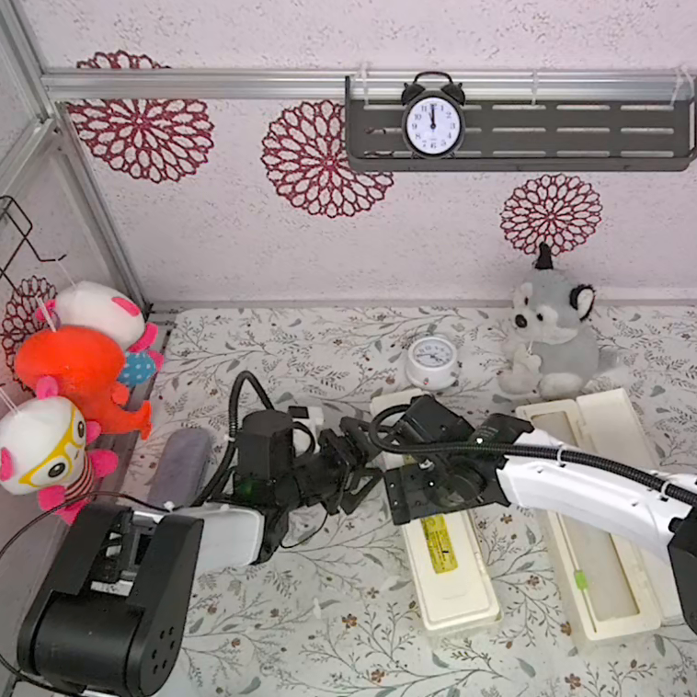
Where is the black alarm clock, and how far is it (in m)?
(431, 115), 0.911 m
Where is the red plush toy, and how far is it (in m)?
(84, 363), 0.890 m
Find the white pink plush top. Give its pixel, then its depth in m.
(102, 308), 0.965 m
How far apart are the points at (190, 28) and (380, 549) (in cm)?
74.3
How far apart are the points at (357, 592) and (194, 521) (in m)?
0.434
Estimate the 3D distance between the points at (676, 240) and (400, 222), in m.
0.478
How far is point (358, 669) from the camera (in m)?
0.840
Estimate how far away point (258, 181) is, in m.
1.084
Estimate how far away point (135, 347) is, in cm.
102.7
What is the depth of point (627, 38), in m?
0.918
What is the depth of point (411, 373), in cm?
112.1
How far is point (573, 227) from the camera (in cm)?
117.7
